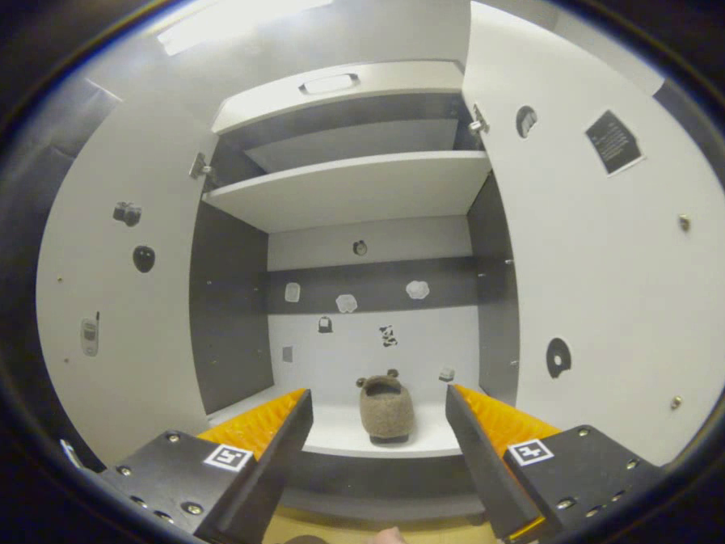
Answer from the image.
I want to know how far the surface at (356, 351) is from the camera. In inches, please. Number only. 22.6
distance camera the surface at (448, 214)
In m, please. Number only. 0.570
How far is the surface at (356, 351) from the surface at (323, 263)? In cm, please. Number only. 24.5
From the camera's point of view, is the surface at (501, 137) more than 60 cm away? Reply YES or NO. NO.
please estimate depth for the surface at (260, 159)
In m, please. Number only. 0.550
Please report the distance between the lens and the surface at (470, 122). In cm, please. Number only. 34.1
